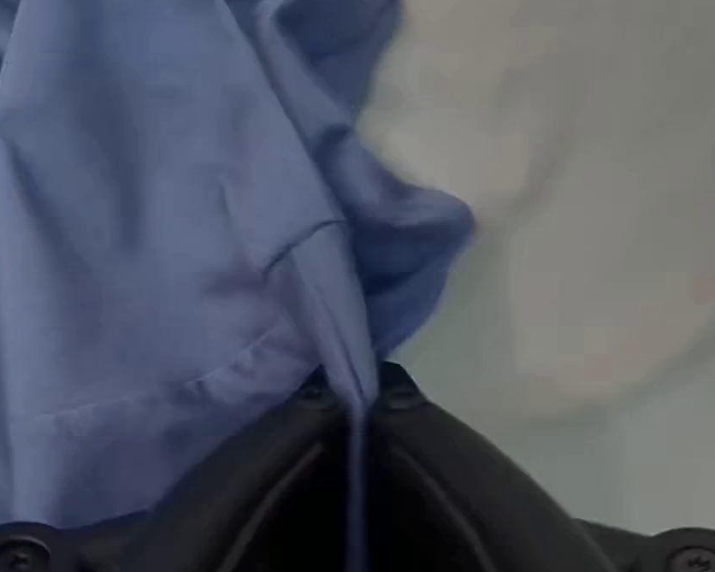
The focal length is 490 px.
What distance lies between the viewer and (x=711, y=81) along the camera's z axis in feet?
0.444

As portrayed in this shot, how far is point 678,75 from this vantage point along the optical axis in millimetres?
136

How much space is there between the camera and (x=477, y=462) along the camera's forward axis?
0.258ft

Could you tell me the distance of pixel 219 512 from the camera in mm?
69

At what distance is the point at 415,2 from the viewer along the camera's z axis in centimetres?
14.3

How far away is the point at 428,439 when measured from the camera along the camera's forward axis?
86mm

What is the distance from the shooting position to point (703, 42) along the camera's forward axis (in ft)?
0.456

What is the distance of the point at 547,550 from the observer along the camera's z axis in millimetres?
59
